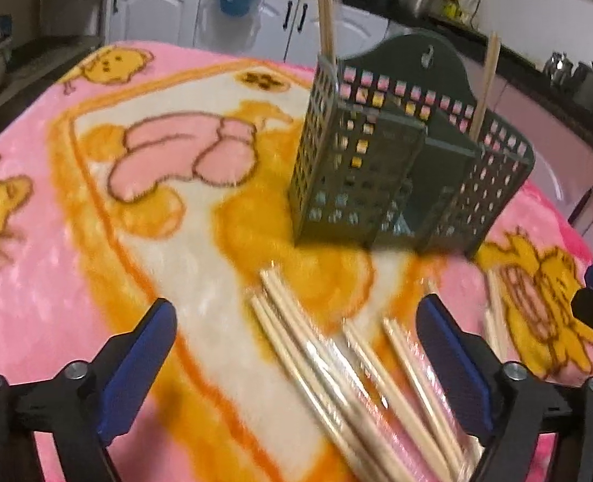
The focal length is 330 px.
front-most of point (36, 377), the dark green perforated utensil holder @ (399, 165)	Point (36, 377).
front-most of point (410, 249), point (385, 447)	Point (385, 447).
front-most of point (269, 111), point (515, 133)	Point (515, 133).
lens-to-point (304, 335) distance	18.4 cm.
distance from point (410, 249) to the dark green perforated utensil holder @ (399, 165)	8.7 cm.
